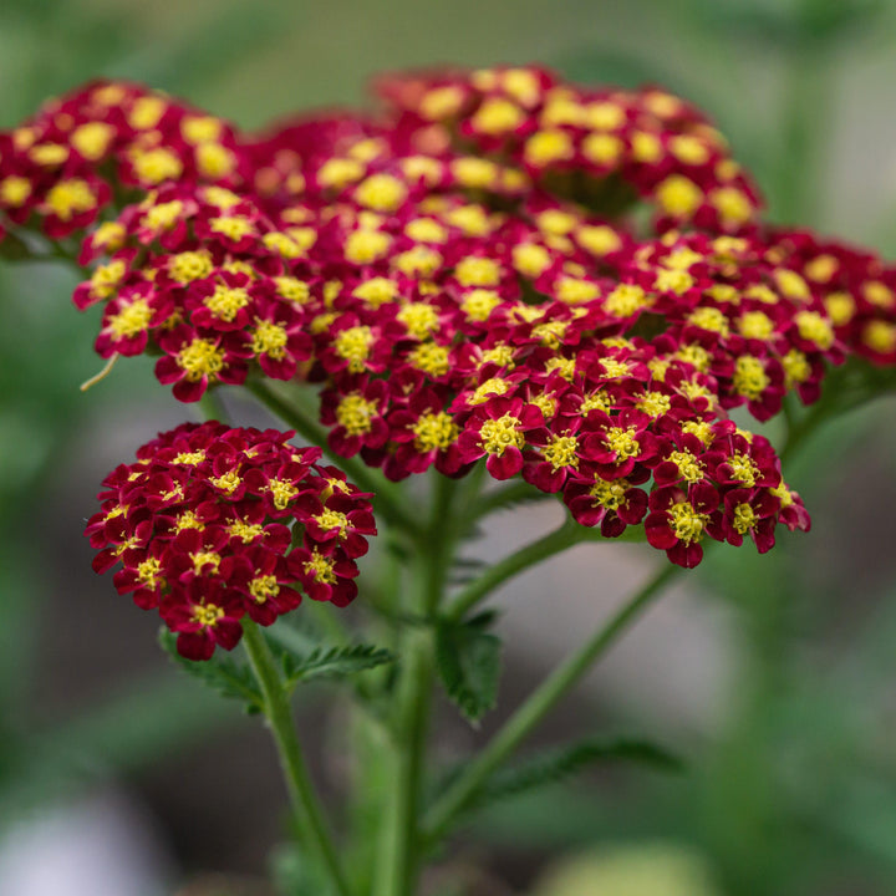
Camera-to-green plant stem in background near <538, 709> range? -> About 15.3 centimeters from the camera.
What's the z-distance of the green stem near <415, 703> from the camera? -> Close to 15.2 centimeters.
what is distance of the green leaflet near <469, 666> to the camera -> Maybe 13.6 centimeters.
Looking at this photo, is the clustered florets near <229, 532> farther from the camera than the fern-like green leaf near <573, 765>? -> No
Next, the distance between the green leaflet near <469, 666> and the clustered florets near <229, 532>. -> I'd say 2.5 centimeters.
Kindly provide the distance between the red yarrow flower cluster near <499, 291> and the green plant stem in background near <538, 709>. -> roughly 3.8 centimeters
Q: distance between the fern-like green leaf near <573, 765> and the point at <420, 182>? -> It comes to 5.5 centimeters.
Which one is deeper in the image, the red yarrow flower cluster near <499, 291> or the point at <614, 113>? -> The point at <614, 113>, I'd say.
